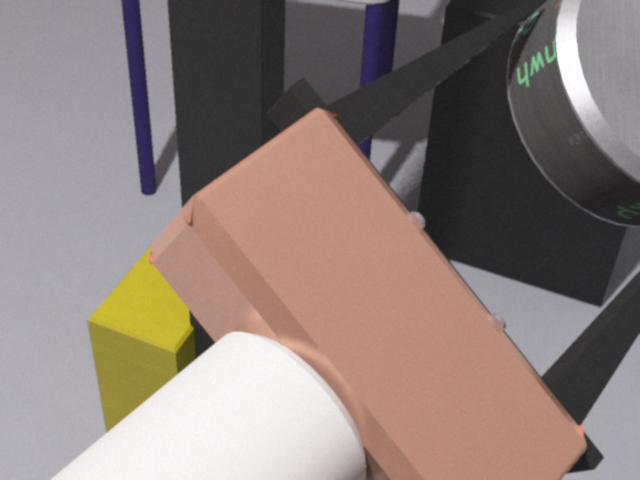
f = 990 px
Out of the point at (318, 360) and the point at (524, 158), the one further from the camera is the point at (524, 158).
In terms of distance to the camera, between the point at (598, 339) and the point at (332, 170) the larger belongs to the point at (598, 339).
Depth-wise, of the point at (614, 393) and the point at (632, 207), the nearer is the point at (632, 207).
The point at (332, 170) and the point at (598, 339) are 0.097m apart.
